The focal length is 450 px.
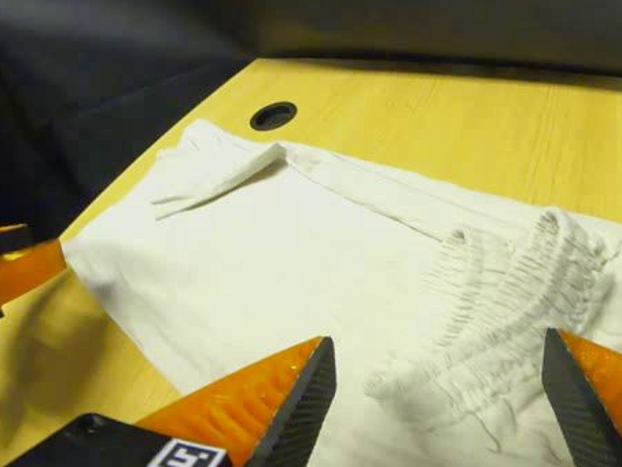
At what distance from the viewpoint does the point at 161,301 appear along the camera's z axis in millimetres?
332

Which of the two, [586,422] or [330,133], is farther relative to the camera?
[330,133]

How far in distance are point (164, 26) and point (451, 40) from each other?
386 millimetres

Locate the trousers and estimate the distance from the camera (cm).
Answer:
(430, 316), 24.3 cm

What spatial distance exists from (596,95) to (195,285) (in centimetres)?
42.6

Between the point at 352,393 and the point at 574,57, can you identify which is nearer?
the point at 352,393

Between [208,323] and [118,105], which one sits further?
[118,105]

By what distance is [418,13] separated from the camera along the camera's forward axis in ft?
1.298

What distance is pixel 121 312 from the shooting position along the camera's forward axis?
0.339 m

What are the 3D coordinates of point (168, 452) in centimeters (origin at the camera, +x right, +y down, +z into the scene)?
(-3.7, 5.8, 8.7)

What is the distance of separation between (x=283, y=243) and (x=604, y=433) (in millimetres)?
268

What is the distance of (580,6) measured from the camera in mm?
295

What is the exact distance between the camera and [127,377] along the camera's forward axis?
302 mm

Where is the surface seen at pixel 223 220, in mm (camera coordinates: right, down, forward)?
(-74, -10, 367)

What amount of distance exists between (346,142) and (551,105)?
0.209 metres

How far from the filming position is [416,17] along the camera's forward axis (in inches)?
15.83

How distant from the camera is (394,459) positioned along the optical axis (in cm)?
20.4

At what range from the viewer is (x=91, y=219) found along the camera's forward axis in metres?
0.437
